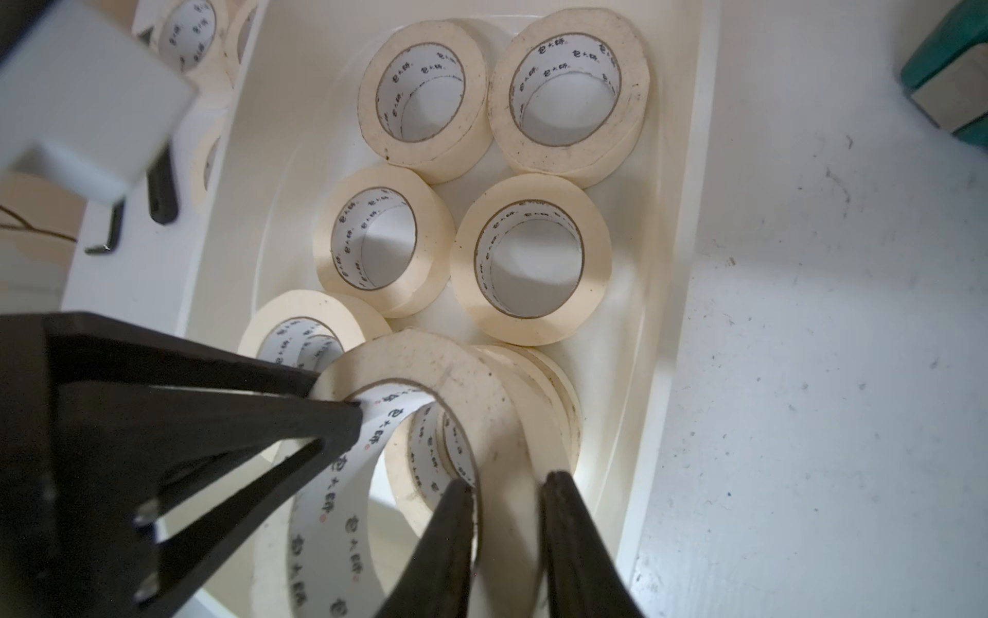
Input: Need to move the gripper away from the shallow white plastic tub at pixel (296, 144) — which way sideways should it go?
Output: right
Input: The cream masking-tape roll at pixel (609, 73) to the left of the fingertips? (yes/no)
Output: no
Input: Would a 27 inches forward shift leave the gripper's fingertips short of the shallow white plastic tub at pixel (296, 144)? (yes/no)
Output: no
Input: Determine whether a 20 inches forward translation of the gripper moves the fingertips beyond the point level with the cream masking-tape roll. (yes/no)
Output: yes
